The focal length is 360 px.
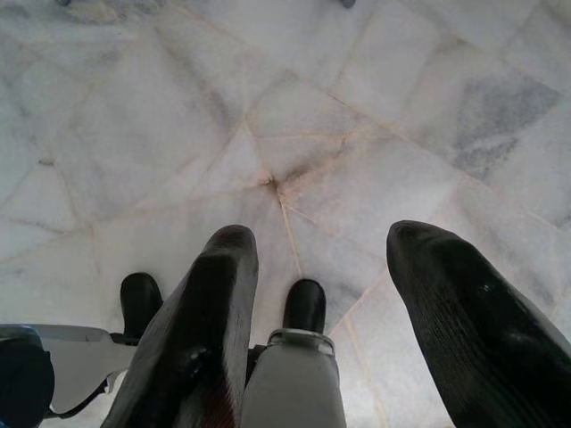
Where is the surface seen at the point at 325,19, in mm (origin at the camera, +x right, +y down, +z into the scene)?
(82, -387, 722)

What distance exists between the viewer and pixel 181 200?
0.673 meters

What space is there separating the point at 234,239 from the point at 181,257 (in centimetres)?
60.4

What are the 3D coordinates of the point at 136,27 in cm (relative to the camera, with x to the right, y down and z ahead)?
(-30.3, -37.5, 73.1)

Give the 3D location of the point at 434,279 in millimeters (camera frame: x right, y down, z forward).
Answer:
(30, 14, 73)

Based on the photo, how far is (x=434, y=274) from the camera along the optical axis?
0.073m

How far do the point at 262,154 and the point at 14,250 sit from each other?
0.496m

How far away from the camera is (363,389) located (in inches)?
24.03

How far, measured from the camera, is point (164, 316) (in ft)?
0.205

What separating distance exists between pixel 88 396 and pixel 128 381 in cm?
42.4

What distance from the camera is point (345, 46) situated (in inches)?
27.97

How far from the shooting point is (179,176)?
2.229 ft

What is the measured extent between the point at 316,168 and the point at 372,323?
294 millimetres

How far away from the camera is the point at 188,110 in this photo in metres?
0.699

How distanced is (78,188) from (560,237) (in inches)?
35.24

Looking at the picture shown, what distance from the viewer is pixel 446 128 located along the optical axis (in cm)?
67.9

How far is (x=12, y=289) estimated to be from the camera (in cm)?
65.9

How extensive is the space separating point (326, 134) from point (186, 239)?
328 millimetres
